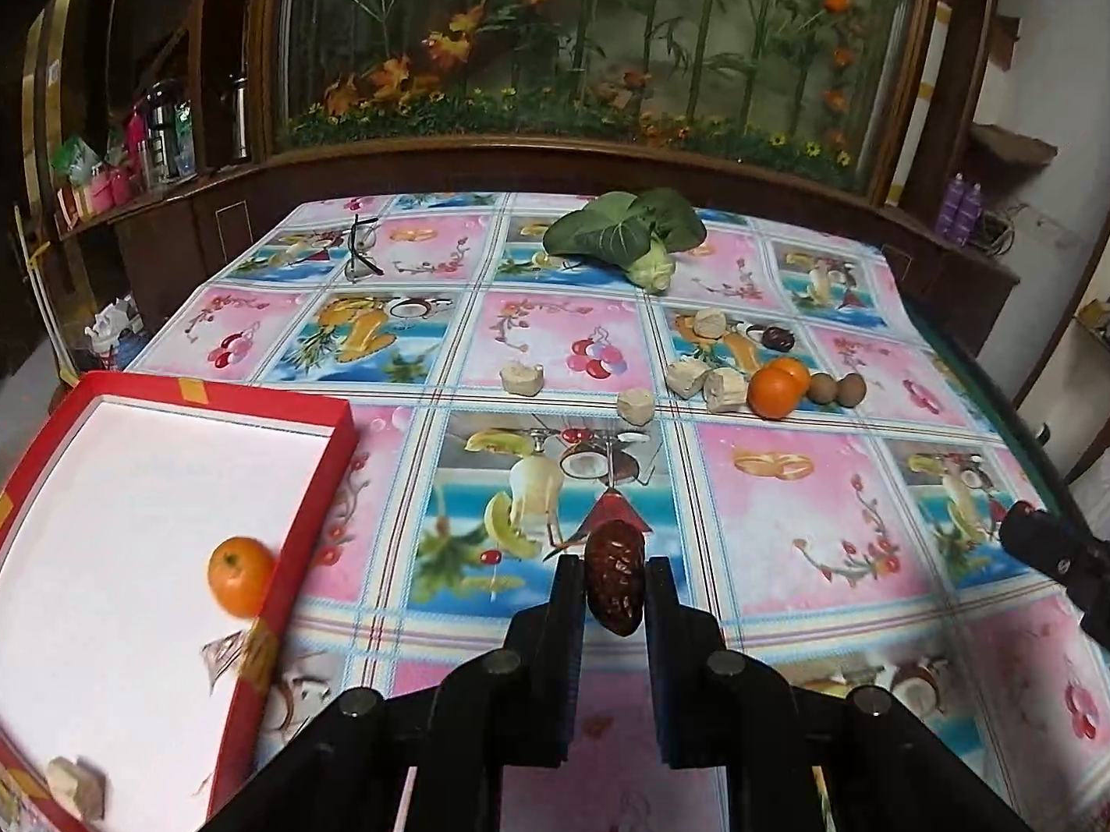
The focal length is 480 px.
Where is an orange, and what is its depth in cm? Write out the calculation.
Position in the image: (776, 391)
Endpoints: (759, 416), (786, 371)
Apparent size = √((786 - 759)² + (416 - 371)²) = 52 px
Real size ≈ 3.2 cm
Distance from the camera = focal length · real size / apparent size = 480 · 3.2 / 52 = 29.5 cm
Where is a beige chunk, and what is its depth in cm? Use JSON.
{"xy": [725, 384], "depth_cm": 27.2}
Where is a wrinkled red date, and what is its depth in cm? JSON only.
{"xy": [616, 546], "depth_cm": 11.7}
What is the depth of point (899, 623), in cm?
19.6
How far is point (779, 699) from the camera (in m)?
0.063
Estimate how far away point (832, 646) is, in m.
0.186
